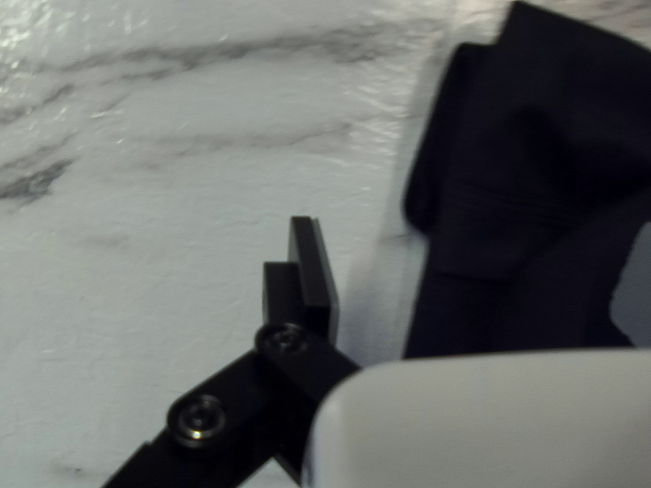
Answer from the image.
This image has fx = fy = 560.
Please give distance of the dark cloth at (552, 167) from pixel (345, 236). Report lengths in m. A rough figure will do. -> 0.08 meters
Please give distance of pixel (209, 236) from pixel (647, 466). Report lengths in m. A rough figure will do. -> 0.18 meters
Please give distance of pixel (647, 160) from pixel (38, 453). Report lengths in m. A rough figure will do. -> 0.26 meters
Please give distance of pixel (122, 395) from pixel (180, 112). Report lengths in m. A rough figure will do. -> 0.12 meters
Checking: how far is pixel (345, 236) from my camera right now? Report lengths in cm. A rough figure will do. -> 24 centimeters
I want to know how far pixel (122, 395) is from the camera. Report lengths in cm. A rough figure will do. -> 23 centimeters
